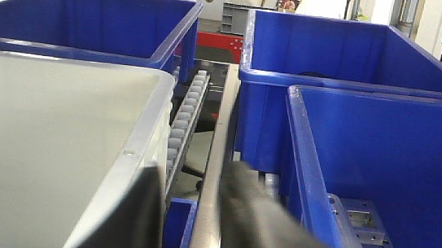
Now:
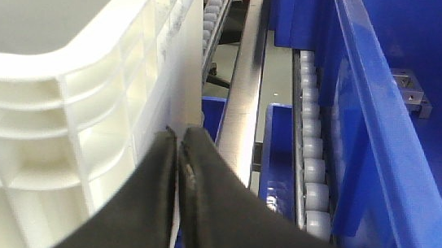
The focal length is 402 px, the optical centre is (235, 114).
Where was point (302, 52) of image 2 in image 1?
[267, 175]
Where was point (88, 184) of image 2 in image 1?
out of view
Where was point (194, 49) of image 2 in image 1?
hidden
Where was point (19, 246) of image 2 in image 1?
out of view
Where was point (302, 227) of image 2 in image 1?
out of view
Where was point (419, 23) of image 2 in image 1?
[376, 157]
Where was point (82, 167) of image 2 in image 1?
out of view
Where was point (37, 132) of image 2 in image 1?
out of view
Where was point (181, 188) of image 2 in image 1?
on the gripper
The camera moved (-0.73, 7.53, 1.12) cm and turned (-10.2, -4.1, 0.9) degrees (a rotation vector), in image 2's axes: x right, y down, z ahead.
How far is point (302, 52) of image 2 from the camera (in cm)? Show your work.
Same point in image 1: (267, 175)
Lens distortion: small
Corrected for the turn = (267, 175) rotated by (10.2, 4.1, -0.9) degrees = (296, 102)
Parallax in y = 102 - 52 = 50 px
Pixels from centre = 102 - 114 = -12 px
Depth = (focal length * move down - pixels from centre * move ahead) / parallax = (402 * 7.53 - (-12) * 1.12) / 50 = (3027.06 - (-13.44)) / 50 = 3040.5 / 50 = 60.8 cm
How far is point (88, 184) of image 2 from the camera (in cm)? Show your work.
Same point in image 1: out of view, so can't triangulate
Estimated depth: about 17.9 cm
